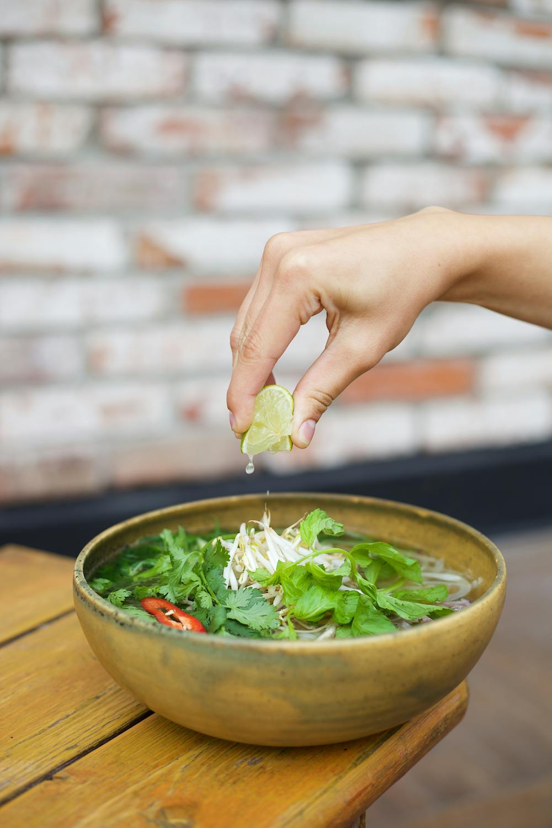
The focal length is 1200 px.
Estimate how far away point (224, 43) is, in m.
1.265
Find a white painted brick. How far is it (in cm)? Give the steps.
Pixel: (94, 70)
Endpoints: (9, 67), (185, 72)
Size in the image = sqrt((185 - 9)^2 + (72 - 67)^2) = 176 px
True size ≈ 17.7 cm
Depth = focal length * true size / size in the image = 1200 * 17.7 / 176 = 120.7 cm
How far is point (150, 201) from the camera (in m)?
1.260
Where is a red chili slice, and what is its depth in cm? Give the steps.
Pixel: (173, 616)
Endpoints: (141, 600), (206, 631)
Size in the image = sqrt((206 - 141)^2 + (631 - 600)^2) = 72 px
True size ≈ 3.8 cm
Depth = focal length * true size / size in the image = 1200 * 3.8 / 72 = 63.3 cm
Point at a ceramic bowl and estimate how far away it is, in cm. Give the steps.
Pixel: (295, 669)
Endpoints: (90, 646), (497, 619)
Size in the image = sqrt((497 - 90)^2 + (646 - 619)^2) = 408 px
True size ≈ 19.9 cm
Depth = focal length * true size / size in the image = 1200 * 19.9 / 408 = 58.5 cm
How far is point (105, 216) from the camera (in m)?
1.245
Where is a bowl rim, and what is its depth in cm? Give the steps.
Pixel: (288, 644)
Endpoints: (73, 584), (503, 581)
Size in the image = sqrt((503 - 73)^2 + (584 - 581)^2) = 430 px
True size ≈ 21.2 cm
Depth = focal length * true size / size in the image = 1200 * 21.2 / 430 = 59.2 cm
